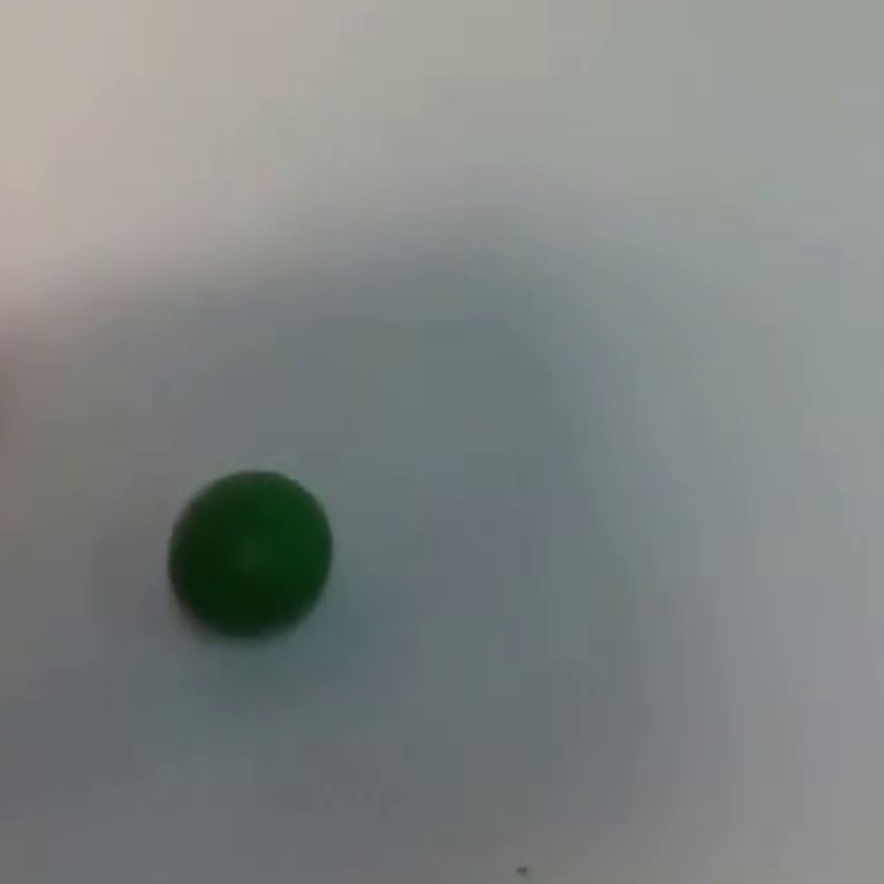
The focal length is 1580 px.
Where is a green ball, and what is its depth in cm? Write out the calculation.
Position in the image: (251, 556)
Endpoints: (251, 473), (251, 634)
Size in pixels = 634 - 473 = 161 px
True size ≈ 4.3 cm
Depth = focal length × true size / size in pixels = 1580 × 4.3 / 161 = 42.2 cm
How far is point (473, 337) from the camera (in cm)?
49.7
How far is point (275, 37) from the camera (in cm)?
57.7
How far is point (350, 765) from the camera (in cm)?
41.8
